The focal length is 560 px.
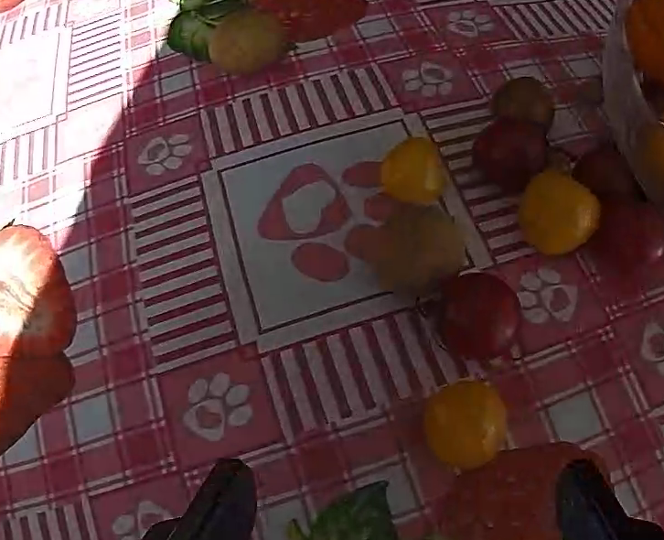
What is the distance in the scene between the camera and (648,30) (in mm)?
143

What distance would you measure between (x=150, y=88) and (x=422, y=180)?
11.7 cm

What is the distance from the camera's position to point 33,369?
0.153 meters

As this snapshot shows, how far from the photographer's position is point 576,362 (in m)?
0.141

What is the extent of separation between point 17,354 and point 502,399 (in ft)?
0.474

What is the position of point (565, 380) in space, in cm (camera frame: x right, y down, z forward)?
(6.2, 2.9, 13.9)

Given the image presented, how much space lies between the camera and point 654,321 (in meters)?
0.145

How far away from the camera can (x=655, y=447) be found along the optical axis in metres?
0.128

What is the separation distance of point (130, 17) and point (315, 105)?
0.113 meters

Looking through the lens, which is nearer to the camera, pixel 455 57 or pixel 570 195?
pixel 570 195

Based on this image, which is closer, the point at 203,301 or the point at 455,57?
the point at 203,301

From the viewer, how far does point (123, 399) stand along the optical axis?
0.147m

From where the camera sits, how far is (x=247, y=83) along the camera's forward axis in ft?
0.655

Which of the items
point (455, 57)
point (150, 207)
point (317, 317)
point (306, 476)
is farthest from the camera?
point (455, 57)

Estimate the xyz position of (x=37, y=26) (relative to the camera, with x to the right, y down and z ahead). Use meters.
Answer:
(-0.150, -0.123, 0.238)

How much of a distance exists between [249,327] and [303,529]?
56mm

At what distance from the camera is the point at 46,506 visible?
134 millimetres
